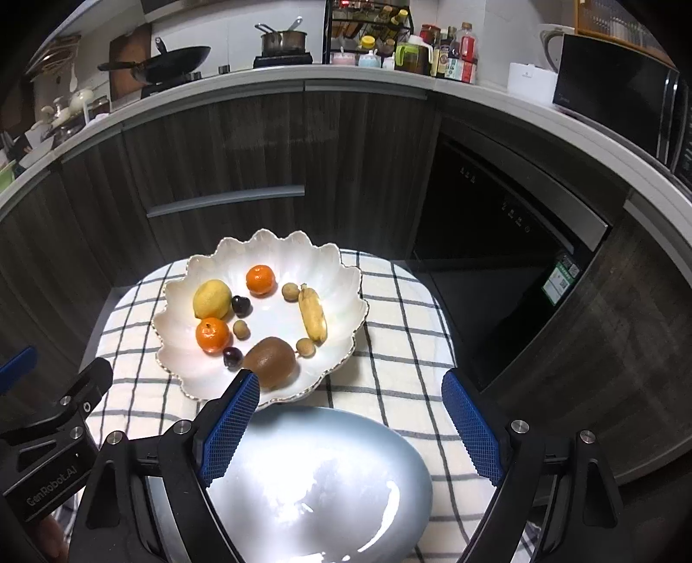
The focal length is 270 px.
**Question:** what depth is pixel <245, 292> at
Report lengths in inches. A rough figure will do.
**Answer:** about 16in

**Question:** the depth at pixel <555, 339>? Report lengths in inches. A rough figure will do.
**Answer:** about 14in

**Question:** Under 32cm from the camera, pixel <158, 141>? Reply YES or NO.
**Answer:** NO

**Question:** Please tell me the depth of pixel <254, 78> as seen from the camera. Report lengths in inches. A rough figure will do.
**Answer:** about 19in

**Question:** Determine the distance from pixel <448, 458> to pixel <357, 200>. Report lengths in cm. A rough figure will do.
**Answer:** about 80cm

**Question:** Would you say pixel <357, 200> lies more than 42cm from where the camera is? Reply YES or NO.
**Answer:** YES

